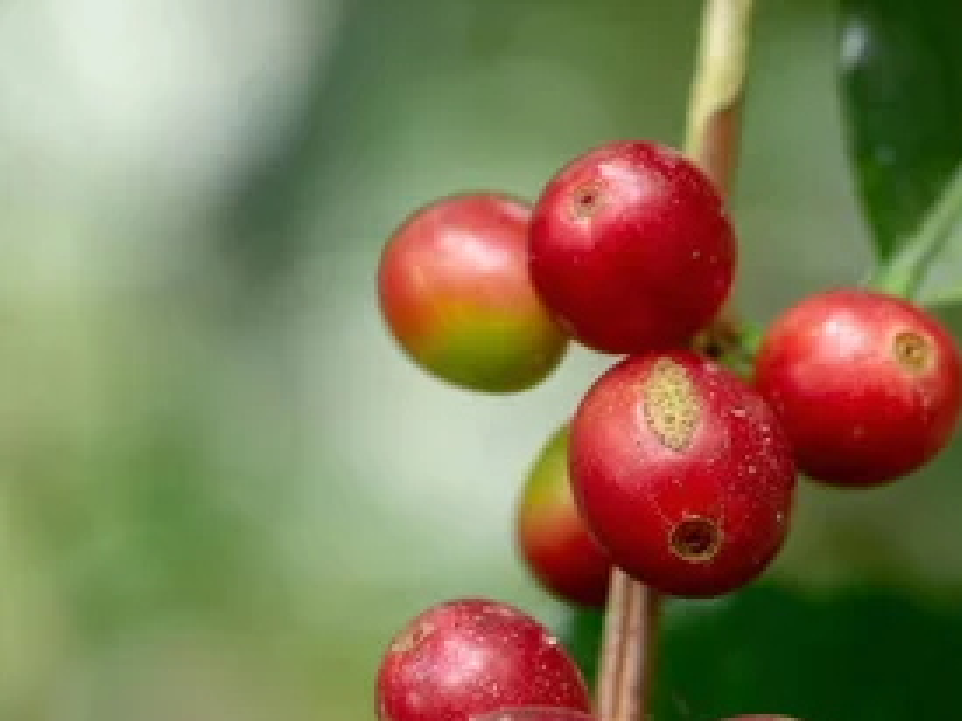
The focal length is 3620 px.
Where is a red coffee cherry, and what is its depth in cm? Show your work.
Location: (680, 474)
Endpoints: (620, 365), (743, 582)
Span in pixels = sqrt((743 - 620)**2 + (582 - 365)**2) = 249 px
Real span ~ 1.5 cm
Depth = focal length * real span / span in pixels = 3620 * 1.5 / 249 = 21.8 cm
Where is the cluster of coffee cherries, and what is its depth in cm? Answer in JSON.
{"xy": [645, 449], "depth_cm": 21.2}
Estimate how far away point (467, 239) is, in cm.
24.0
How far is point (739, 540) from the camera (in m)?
0.21
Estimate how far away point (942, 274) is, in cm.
27.0
